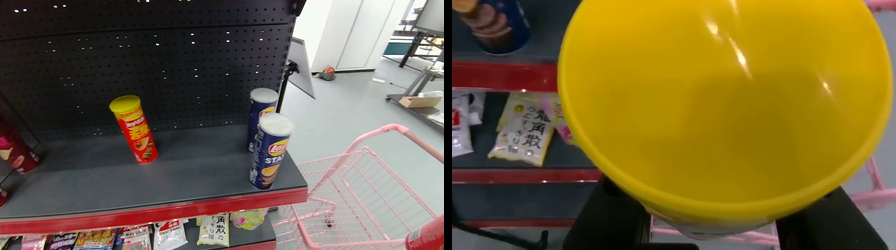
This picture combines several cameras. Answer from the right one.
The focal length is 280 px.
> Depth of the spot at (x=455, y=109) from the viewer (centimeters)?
~72.9 cm.
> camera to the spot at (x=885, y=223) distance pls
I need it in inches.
~50.3 in.
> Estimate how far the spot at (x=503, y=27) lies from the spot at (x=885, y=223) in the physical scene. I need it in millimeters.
~1617 mm.
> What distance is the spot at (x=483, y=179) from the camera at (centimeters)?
~73.3 cm.
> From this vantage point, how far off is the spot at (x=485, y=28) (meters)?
~0.317 m.
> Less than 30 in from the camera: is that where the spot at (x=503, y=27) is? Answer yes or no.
Yes.
